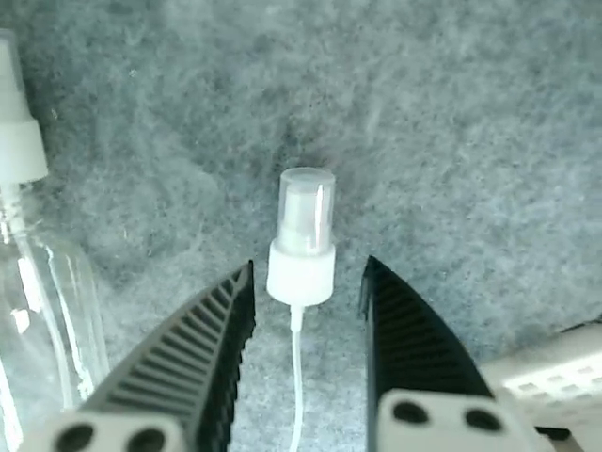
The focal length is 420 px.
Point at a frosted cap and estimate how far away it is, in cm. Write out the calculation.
Position in the image: (306, 187)
Endpoints: (303, 256), (307, 167)
Size in the image = sqrt((307 - 303)^2 + (256 - 167)^2) = 89 px
True size ≈ 2.8 cm
Distance from the camera = focal length * true size / size in the image = 420 * 2.8 / 89 = 13.2 cm
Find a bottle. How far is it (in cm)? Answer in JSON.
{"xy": [53, 352], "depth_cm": 17.3}
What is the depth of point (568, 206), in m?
0.145
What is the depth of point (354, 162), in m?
0.137
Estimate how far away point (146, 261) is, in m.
0.154
